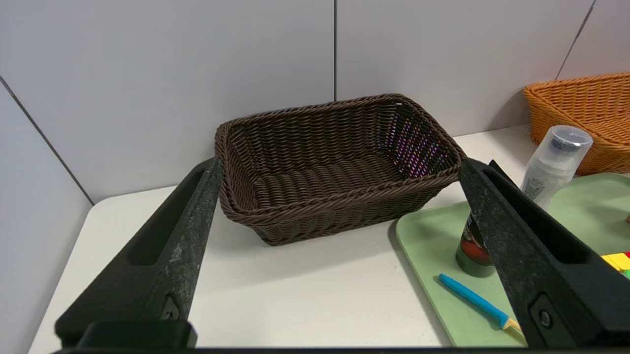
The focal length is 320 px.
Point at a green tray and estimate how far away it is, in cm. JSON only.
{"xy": [589, 207], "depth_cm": 43.6}
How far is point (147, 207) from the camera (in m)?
0.487
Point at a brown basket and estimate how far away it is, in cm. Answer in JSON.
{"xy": [337, 165], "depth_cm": 51.9}
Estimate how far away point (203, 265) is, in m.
0.402
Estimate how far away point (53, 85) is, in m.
0.380
